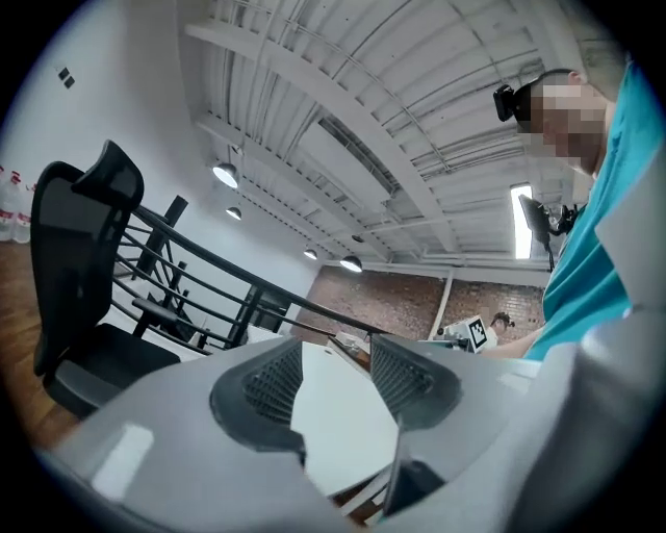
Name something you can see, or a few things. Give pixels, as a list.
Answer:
- table [334,416]
- chair [74,260]

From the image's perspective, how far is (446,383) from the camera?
0.046 meters
